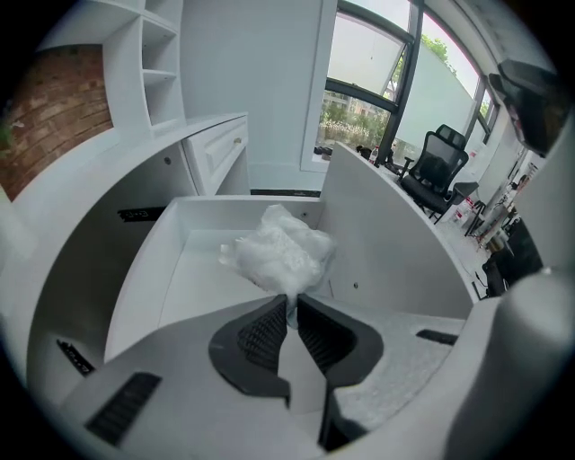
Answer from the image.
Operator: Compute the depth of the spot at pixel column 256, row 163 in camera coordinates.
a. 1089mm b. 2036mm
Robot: a
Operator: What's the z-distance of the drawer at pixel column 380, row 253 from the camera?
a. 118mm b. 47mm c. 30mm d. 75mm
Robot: a
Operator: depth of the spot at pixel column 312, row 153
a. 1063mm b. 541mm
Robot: a
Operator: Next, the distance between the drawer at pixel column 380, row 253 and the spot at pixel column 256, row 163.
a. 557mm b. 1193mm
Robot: b
